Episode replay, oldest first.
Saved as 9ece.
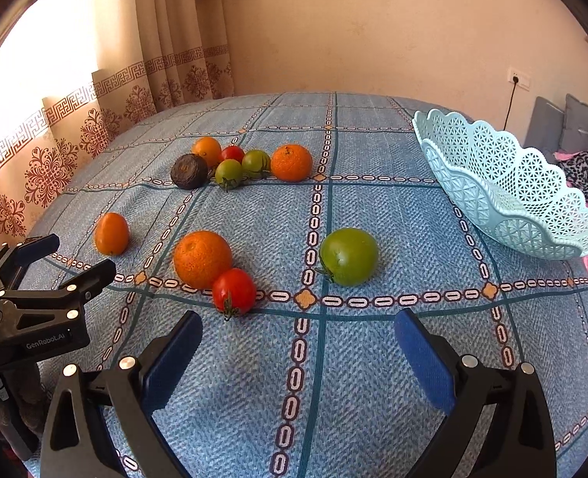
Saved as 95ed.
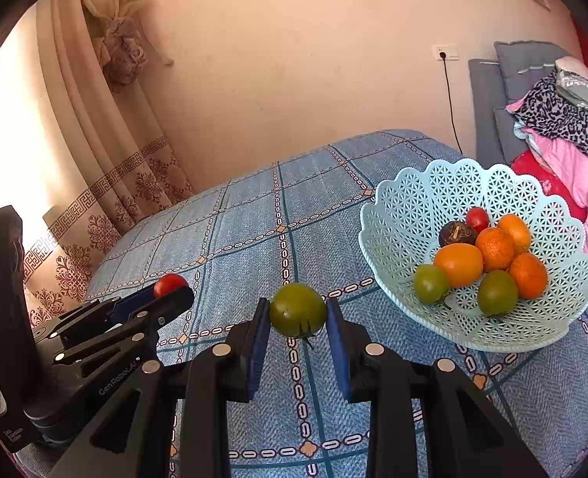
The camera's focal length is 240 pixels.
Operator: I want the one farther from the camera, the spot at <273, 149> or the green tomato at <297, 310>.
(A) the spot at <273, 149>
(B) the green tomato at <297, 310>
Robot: (A)
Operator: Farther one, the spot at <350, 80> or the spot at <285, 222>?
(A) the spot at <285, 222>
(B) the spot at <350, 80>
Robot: (B)
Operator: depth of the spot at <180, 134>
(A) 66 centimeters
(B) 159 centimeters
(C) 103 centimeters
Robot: (C)
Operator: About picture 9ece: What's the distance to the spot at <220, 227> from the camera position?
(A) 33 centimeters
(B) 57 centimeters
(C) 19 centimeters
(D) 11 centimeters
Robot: (C)
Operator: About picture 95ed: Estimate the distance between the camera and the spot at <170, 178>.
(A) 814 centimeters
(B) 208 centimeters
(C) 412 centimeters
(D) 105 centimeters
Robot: (D)
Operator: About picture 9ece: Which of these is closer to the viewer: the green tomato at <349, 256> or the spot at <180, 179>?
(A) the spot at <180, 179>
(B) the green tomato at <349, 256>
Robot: (B)
